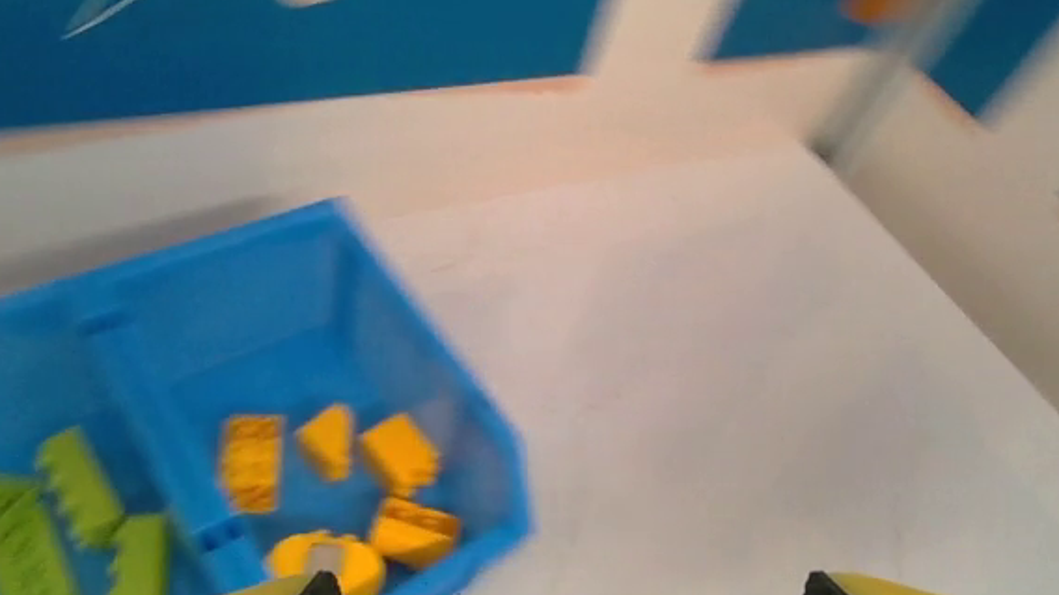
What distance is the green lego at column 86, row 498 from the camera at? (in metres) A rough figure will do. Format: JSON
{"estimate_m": 0.40}
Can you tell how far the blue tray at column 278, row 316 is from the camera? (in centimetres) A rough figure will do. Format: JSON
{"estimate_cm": 50}
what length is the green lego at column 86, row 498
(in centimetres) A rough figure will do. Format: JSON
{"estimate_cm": 7}
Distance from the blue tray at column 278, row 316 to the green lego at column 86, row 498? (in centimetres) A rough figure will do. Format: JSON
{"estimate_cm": 16}
